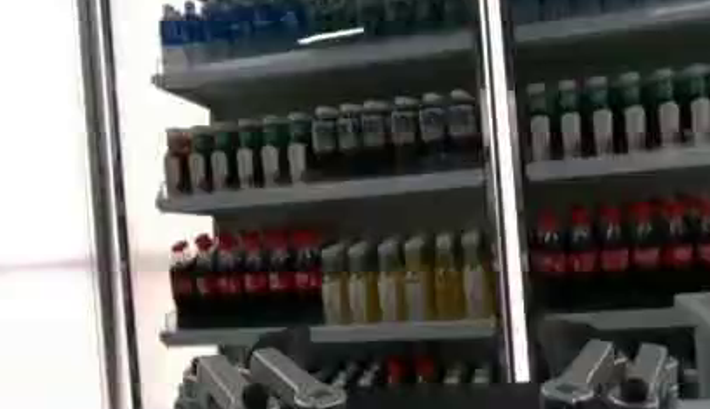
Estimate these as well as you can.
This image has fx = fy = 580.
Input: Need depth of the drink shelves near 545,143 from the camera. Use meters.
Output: Around 1.33 meters.
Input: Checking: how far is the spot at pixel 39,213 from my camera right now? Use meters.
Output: 2.51 meters, roughly.
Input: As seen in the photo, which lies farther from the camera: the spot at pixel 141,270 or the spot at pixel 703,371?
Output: That's the spot at pixel 141,270.
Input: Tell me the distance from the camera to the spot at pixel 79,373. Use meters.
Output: 2.46 meters.
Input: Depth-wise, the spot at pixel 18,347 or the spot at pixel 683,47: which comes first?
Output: Closer: the spot at pixel 683,47
